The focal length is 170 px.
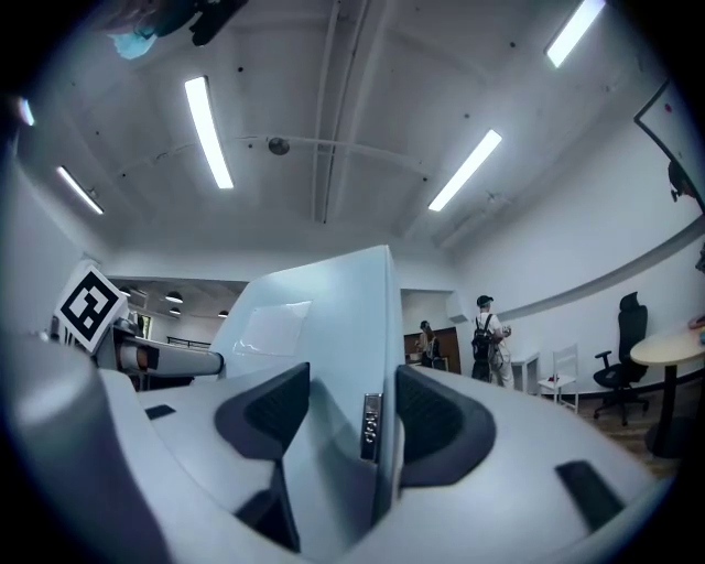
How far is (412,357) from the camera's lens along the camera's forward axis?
3956 millimetres

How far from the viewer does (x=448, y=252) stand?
12.368 ft

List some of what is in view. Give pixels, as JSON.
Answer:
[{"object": "folder", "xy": [321, 321]}]

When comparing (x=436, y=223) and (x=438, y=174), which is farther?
(x=436, y=223)

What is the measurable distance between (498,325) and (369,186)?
2907 mm

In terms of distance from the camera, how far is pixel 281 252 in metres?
2.79

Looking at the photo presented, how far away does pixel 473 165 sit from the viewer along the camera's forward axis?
141.1 centimetres

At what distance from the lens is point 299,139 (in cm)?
131.4

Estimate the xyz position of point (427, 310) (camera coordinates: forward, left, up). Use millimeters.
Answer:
(4743, -2206, -819)

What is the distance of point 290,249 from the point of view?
9.338 ft

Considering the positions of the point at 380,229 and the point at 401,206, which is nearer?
the point at 401,206

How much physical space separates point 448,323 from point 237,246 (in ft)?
16.59

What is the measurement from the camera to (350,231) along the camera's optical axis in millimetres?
3296

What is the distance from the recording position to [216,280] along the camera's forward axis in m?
2.35

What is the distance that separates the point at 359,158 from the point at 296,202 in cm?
146.6

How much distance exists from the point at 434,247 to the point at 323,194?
2.77 meters

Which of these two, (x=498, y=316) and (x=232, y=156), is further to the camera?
(x=498, y=316)

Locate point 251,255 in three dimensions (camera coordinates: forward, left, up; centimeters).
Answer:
(264.7, 183.2, 49.8)
